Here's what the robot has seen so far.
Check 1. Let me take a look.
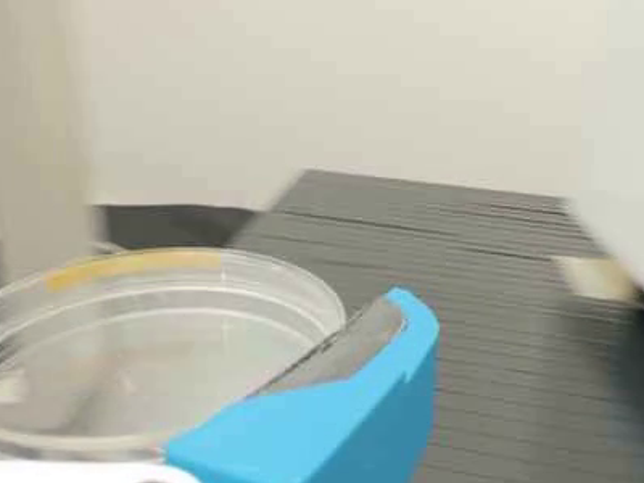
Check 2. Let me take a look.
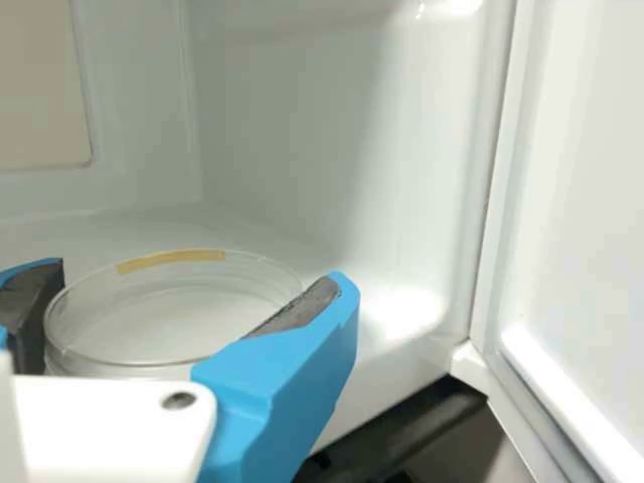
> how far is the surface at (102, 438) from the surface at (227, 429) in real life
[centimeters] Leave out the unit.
1.6
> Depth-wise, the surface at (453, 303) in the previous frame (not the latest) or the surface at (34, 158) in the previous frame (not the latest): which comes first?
surface at (34, 158) in the previous frame (not the latest)
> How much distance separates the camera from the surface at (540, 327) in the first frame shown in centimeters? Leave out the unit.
45.2
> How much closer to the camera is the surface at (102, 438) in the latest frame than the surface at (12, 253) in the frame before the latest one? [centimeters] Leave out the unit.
23.7
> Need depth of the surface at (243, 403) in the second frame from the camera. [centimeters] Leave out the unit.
6.9
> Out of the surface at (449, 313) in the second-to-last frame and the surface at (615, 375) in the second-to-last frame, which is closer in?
surface at (615, 375) in the second-to-last frame
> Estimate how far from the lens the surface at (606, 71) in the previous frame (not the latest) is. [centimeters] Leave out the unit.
55.3
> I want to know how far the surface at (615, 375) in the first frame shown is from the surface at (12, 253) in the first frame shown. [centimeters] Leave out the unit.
31.2
